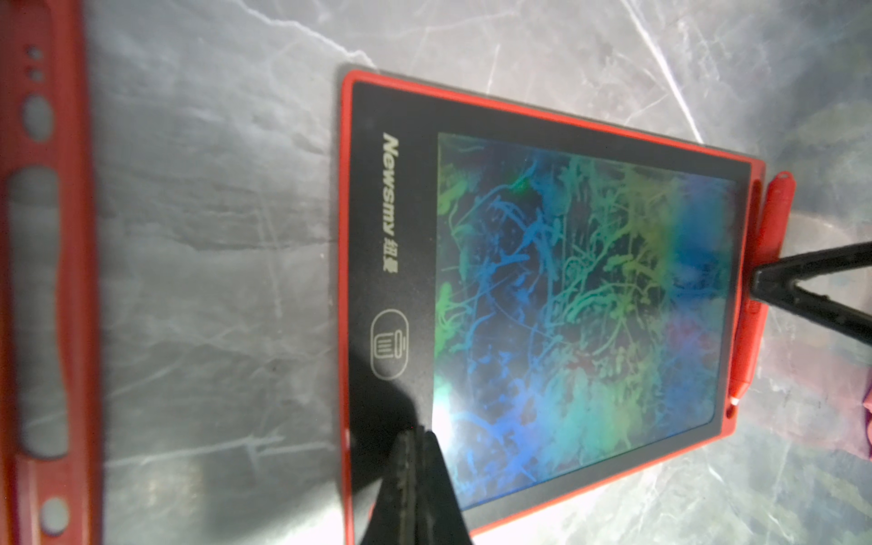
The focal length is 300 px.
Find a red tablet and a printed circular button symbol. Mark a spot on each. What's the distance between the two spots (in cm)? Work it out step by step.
Red tablet: pixel (543, 237), depth ≈ 11.2 cm
Printed circular button symbol: pixel (388, 330), depth ≈ 9.3 cm
Gap across the image ≈ 6.2 cm
Depth gap = 11.2 − 9.3 = 1.9 cm
Distance = √(gap across the image² + depth gap²) = √(6.2² + 1.9²) = 6.5 cm
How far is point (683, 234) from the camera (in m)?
0.144
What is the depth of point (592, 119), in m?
0.121
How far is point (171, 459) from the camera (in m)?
0.079
